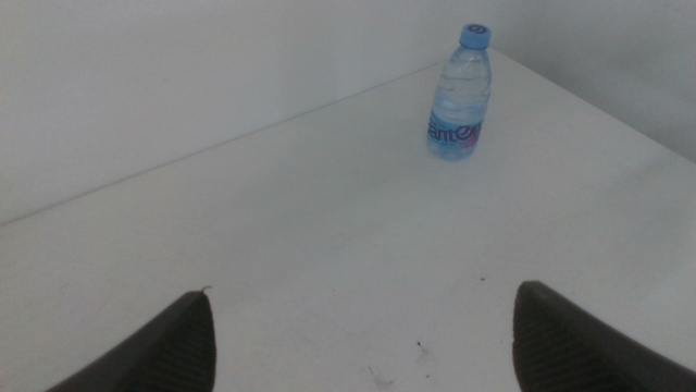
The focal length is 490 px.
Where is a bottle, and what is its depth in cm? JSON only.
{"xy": [459, 97], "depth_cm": 55.5}
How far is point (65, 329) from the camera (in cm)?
45.7
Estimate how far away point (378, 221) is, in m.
0.56
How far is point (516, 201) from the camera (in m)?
0.58
